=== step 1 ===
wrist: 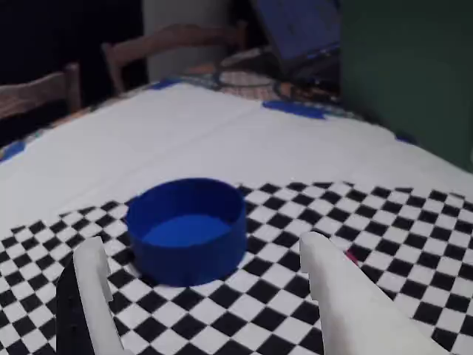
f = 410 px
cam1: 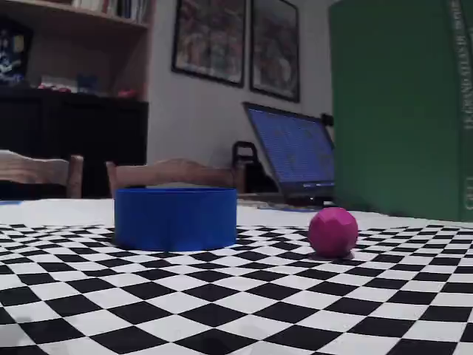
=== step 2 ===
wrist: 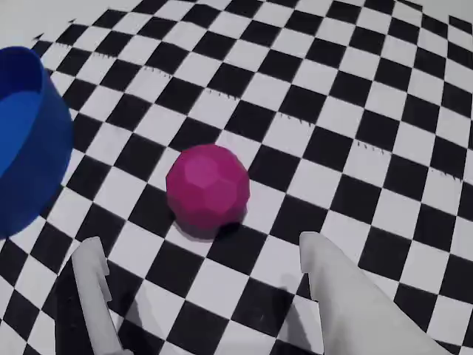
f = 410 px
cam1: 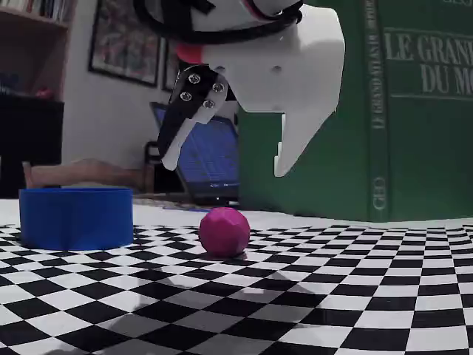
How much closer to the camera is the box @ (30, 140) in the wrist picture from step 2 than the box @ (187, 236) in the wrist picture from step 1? 209 millimeters
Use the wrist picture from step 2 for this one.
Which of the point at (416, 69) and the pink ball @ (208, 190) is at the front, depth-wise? the pink ball @ (208, 190)
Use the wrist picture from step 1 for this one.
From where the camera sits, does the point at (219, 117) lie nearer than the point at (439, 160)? nope
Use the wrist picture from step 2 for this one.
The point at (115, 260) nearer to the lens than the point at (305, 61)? yep
